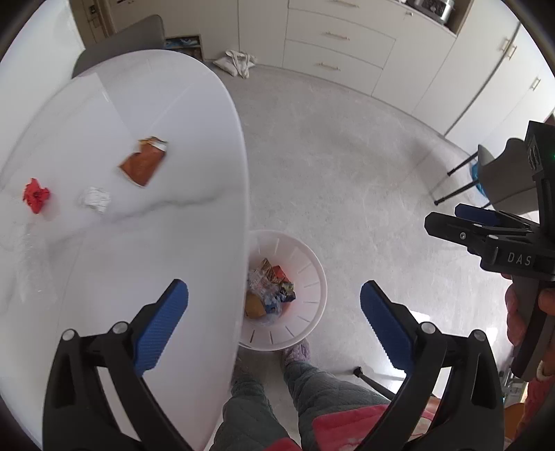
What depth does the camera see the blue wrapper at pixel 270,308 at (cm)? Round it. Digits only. 57
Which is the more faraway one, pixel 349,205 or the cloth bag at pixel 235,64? cloth bag at pixel 235,64
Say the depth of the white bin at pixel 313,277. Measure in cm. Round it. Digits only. 46
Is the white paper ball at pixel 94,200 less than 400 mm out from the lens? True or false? true
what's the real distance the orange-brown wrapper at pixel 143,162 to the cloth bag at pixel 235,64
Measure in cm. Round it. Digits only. 174
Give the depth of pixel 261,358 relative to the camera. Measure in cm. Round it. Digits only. 79
